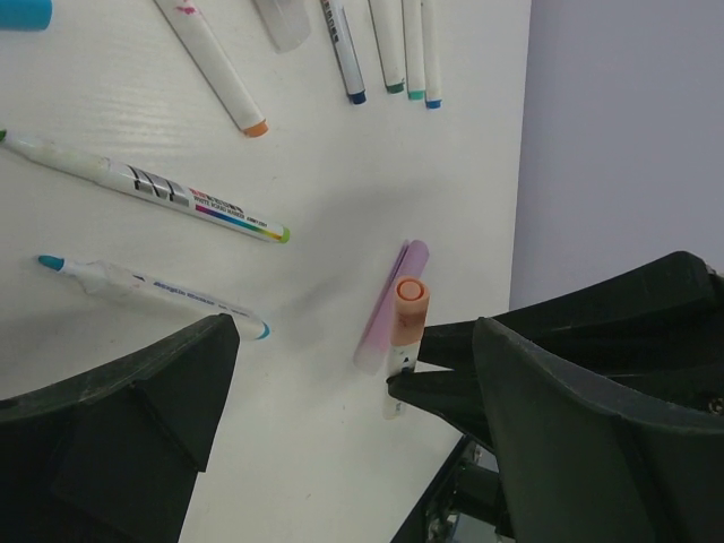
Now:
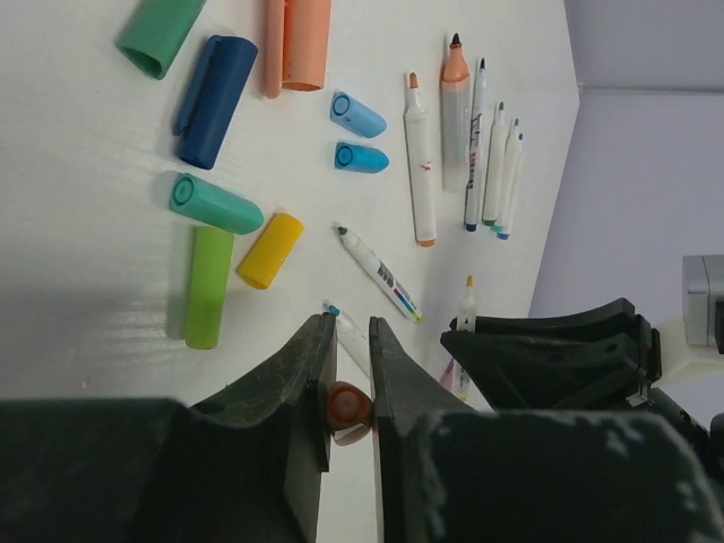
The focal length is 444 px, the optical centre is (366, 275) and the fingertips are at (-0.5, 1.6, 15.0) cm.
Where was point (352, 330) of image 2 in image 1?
[112, 279]
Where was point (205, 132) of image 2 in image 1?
out of view
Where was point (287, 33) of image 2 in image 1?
out of view
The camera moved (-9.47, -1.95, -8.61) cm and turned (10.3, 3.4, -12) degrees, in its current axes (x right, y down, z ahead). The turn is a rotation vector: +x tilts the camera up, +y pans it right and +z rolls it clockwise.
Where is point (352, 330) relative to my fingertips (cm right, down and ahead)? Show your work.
Match in image 1: (112, 279)
Lens distortion: small
Without the rotation = (112, 279) rotated by (-10.3, -3.4, 12) degrees = (70, 302)
Shift in x = 70 - 352 = -282 px
Pixels from centre = 70 - 366 = -296 px
Depth = (focal length · move right - pixels from centre · move ahead) / shift = (444 · (-9.47) - (-296) · (-8.61)) / (-282) = (-4204.68 - 2548.56) / (-282) = -6753.24 / (-282) = 23.9 cm
Right of the camera = (x - centre x) · depth / focal length = (352 - 366) · 23.9 / 444 = -0.8 cm
Down from the camera = (y - centre y) · depth / focal length = (330 - 275) · 23.9 / 444 = 3.0 cm
Offset = (right, down, depth) - fingertips = (-0.8, 3.0, 23.9) - (-0.5, 1.6, 15.0) = (-0.3, 1.4, 8.9) cm
Would the fingertips close on that exact spot? no
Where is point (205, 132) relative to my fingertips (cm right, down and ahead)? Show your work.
Match in image 1: out of view, so can't triangulate
Depth ≈ 13.2 cm
Right of the camera = (x - centre x) · depth / focal length = (205 - 366) · 13.2 / 444 = -4.8 cm
Down from the camera = (y - centre y) · depth / focal length = (132 - 275) · 13.2 / 444 = -4.3 cm
Offset = (right, down, depth) - fingertips = (-4.8, -4.3, 13.2) - (-0.5, 1.6, 15.0) = (-4.3, -5.9, -1.8) cm
Would the fingertips close on that exact spot? no
